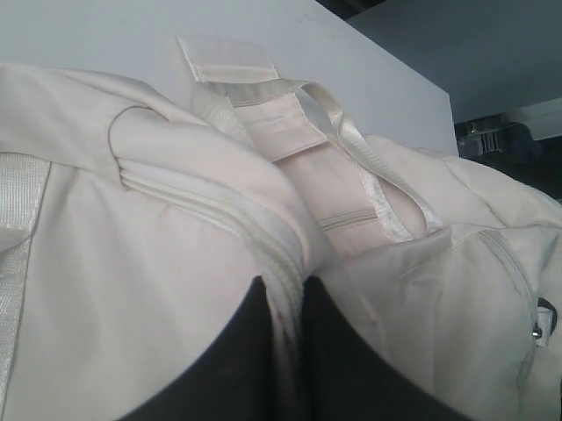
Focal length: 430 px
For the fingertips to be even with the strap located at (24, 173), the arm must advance 0.090 metres.
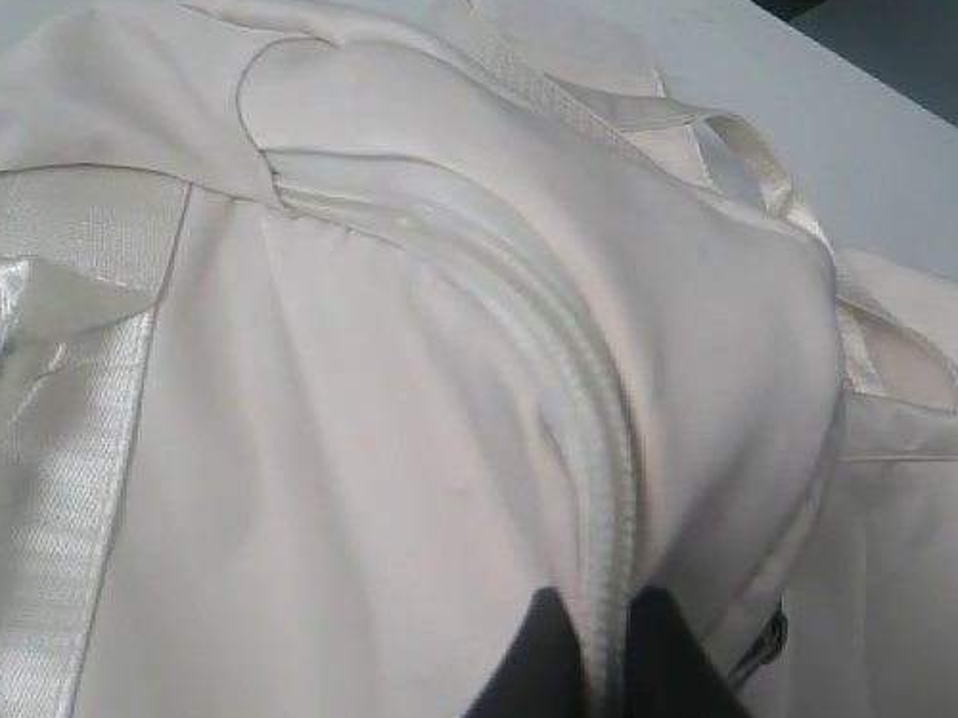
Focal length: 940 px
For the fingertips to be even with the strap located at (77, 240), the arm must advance 0.138 metres.
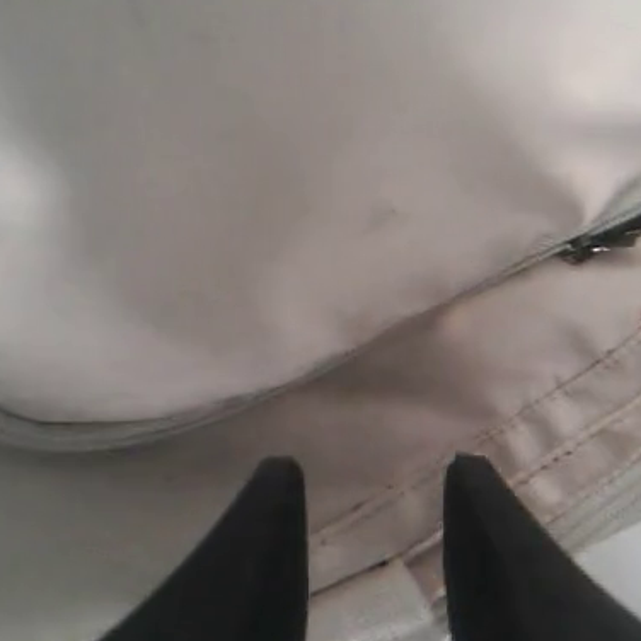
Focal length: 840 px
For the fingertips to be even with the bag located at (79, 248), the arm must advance 0.051 metres.
